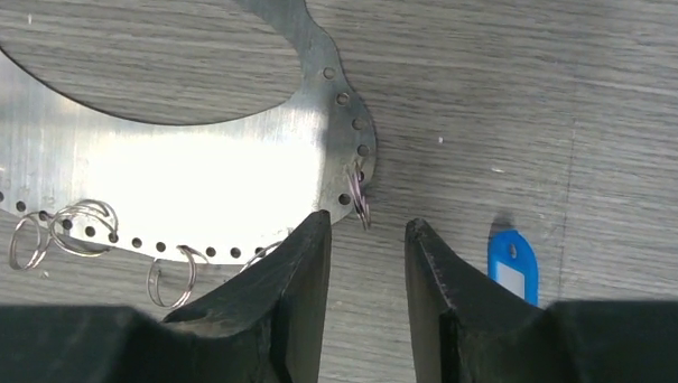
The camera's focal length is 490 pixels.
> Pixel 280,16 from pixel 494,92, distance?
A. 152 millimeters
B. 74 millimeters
B.
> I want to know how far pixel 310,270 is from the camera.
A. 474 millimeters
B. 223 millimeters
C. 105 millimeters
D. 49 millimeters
C.
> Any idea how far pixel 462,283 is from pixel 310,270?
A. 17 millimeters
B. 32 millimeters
B.
